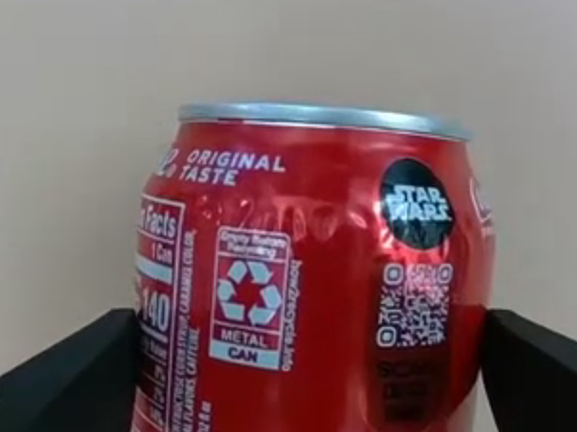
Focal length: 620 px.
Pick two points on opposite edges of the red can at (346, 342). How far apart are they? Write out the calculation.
Actual size ≈ 5.1 cm
Endpoints: (142, 333), (476, 349)
Apparent size = sqrt((476 - 142)^2 + (349 - 333)^2) = 334 px
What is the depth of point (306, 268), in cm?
8.2
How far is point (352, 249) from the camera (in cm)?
8.1
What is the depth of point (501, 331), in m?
0.099
